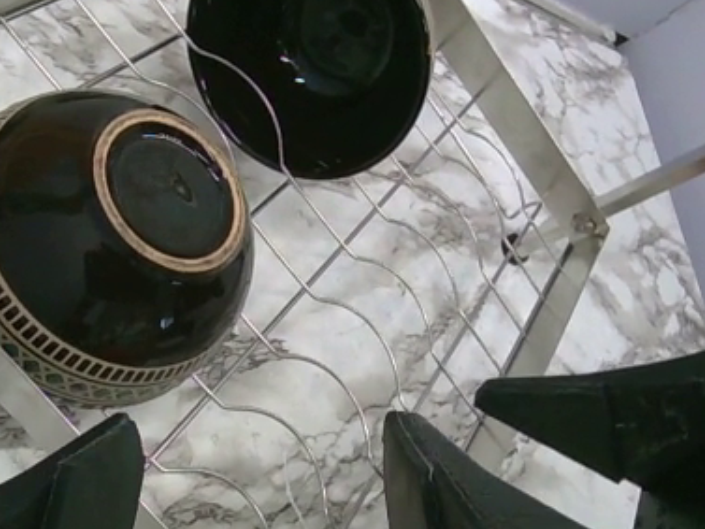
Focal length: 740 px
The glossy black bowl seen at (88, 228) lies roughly 3.6 in from the fingertips.
